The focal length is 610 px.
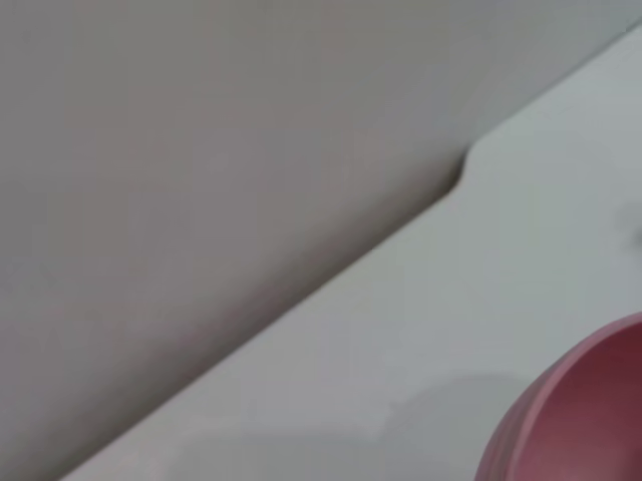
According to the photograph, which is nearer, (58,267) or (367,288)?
(58,267)

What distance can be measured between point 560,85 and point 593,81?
2.6 centimetres

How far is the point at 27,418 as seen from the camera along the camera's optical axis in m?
0.31

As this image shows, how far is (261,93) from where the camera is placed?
28.6 centimetres

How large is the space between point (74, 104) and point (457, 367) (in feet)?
0.76

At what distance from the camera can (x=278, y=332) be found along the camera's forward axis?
1.195 feet

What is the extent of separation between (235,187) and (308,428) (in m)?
0.13

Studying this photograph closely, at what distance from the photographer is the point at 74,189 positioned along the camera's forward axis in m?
0.25

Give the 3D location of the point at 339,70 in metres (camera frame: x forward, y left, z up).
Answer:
(0.312, -0.013, 0.088)

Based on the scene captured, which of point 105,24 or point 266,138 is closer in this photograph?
point 105,24

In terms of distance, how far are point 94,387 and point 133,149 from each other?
0.470ft

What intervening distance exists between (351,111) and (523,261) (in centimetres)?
14.4

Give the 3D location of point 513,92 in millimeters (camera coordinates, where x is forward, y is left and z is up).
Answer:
(450, -145, 110)

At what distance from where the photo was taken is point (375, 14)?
1.005ft

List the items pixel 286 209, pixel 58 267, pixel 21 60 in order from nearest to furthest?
pixel 21 60
pixel 58 267
pixel 286 209

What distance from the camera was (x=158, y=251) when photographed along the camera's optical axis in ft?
0.99

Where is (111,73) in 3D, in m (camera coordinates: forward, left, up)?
(0.231, 0.076, 0.064)

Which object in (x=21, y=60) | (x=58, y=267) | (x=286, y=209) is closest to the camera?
(x=21, y=60)

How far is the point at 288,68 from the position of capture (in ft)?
0.94

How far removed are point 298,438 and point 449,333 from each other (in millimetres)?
105

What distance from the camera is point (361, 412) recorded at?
32.5cm

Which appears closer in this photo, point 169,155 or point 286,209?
point 169,155

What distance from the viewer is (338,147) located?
349 mm
